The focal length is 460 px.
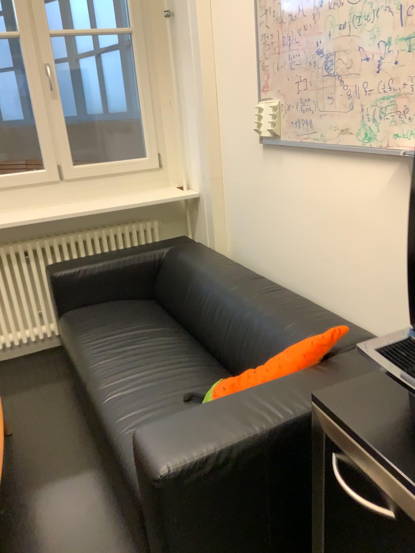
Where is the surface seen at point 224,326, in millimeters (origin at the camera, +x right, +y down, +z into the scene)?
(75, 229, 1892)

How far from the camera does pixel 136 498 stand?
1389 millimetres

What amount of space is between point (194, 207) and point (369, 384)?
7.61ft

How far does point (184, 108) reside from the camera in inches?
106

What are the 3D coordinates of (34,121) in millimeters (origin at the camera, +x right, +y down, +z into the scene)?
(-974, -847, 2611)

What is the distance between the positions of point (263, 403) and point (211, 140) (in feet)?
4.98

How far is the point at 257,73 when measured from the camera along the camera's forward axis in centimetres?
186

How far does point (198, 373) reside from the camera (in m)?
1.81

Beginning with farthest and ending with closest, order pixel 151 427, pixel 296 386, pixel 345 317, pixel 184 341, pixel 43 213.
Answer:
pixel 43 213
pixel 184 341
pixel 345 317
pixel 296 386
pixel 151 427

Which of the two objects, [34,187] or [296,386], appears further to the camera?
[34,187]

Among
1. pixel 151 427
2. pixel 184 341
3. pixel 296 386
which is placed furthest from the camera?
pixel 184 341

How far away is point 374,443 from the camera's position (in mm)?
705

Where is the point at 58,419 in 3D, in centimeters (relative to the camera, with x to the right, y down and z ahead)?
(-73, 73, 226)

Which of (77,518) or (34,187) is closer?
(77,518)

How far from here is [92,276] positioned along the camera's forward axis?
2451 mm

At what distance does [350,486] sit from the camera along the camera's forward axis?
2.54 feet

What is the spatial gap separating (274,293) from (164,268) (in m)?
0.84

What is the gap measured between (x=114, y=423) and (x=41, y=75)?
1.97m

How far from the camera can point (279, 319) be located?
1.70 m

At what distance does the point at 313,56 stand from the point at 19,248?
6.12 ft

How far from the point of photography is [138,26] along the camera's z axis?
271 cm

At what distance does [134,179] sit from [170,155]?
0.92 ft

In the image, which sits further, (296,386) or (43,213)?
(43,213)
